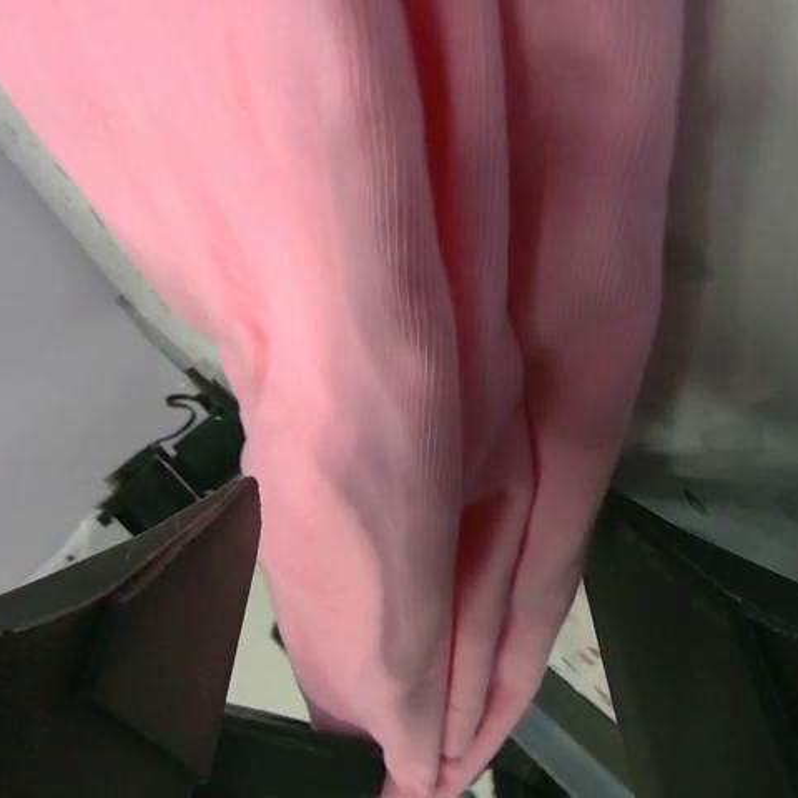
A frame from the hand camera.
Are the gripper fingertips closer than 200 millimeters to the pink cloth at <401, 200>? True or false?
True
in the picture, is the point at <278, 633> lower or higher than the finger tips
Lower
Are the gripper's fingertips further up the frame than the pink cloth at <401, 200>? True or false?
False
